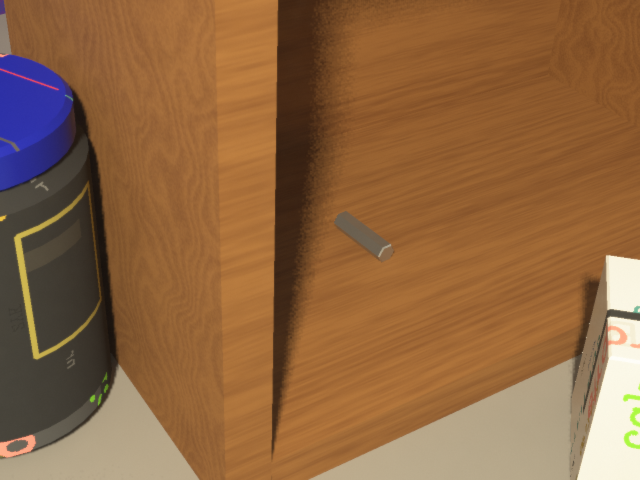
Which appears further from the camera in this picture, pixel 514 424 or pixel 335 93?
pixel 335 93

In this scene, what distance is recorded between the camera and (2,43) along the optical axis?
659mm

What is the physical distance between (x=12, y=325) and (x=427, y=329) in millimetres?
163

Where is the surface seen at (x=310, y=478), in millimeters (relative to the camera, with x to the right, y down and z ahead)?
(-3, 86, 372)

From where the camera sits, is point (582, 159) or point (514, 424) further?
point (582, 159)

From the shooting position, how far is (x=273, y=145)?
0.925 feet

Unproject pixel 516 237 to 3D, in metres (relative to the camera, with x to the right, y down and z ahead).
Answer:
(0.089, -0.001, 0.471)

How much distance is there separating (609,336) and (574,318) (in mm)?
93

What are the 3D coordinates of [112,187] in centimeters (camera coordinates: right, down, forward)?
(-7.2, -1.8, 35.8)

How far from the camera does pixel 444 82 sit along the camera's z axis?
0.566 m

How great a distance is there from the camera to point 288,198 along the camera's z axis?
49.1 centimetres

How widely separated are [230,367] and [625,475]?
0.460 feet

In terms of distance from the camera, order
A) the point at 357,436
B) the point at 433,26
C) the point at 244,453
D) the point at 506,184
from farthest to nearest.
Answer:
the point at 433,26, the point at 506,184, the point at 357,436, the point at 244,453

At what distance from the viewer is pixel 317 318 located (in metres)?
0.419

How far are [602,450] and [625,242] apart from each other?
0.150 metres

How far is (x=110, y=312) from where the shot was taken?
407 mm

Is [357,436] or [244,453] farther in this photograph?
[357,436]

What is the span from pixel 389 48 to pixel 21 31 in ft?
0.660

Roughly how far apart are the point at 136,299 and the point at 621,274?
171 millimetres

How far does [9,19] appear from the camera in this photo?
1.342ft

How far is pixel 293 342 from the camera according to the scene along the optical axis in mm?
406

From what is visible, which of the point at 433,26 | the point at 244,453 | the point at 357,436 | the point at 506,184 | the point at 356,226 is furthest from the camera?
the point at 433,26

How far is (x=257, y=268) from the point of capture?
303 mm
